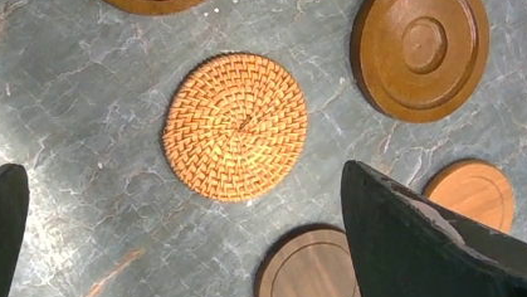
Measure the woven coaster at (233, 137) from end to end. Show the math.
Physical size ≈ 9.7 cm
Edges: (212, 198), (259, 57)
Size in pixels = sqrt((259 - 212)^2 + (198 - 57)^2) = 149 px
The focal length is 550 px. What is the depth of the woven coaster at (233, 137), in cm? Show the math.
Depth = focal length * physical size / size in pixels = 550 * 9.7 / 149 = 35.8 cm
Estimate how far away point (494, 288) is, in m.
0.075
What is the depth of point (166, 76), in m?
0.344
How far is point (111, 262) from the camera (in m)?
0.354
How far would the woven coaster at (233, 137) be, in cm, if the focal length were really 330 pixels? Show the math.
Depth = focal length * physical size / size in pixels = 330 * 9.7 / 149 = 21.5 cm
